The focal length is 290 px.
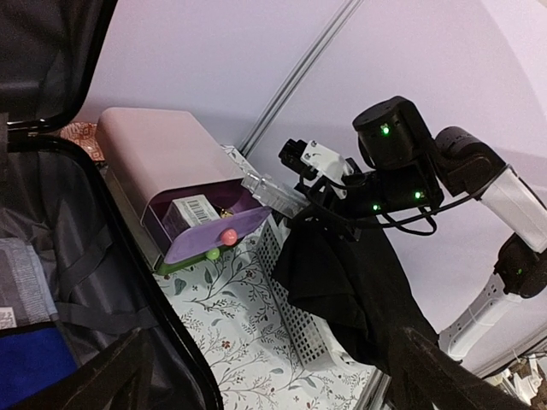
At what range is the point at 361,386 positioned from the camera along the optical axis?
18.26 inches

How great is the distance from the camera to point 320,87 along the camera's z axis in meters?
0.787

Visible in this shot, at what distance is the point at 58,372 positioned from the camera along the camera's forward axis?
19.0 cm

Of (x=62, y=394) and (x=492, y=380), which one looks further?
(x=492, y=380)

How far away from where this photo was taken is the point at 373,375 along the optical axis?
1.654 ft

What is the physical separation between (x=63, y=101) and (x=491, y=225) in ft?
2.998

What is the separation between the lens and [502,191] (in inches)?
10.40

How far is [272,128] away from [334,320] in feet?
2.182

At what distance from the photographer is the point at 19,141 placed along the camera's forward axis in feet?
0.889

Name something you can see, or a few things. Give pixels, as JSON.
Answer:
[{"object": "white mesh basket", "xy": [304, 336]}]

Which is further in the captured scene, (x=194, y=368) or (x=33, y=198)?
(x=33, y=198)

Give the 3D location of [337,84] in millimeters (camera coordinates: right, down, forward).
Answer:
(187, -330, 761)

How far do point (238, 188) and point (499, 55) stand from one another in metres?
0.720

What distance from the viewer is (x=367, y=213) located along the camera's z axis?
34.4 centimetres

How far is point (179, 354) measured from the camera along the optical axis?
23.9 cm

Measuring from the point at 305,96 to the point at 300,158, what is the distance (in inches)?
21.53

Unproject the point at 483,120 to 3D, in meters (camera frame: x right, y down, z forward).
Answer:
(0.527, -0.202, 0.571)

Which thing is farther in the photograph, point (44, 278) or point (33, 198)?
point (33, 198)
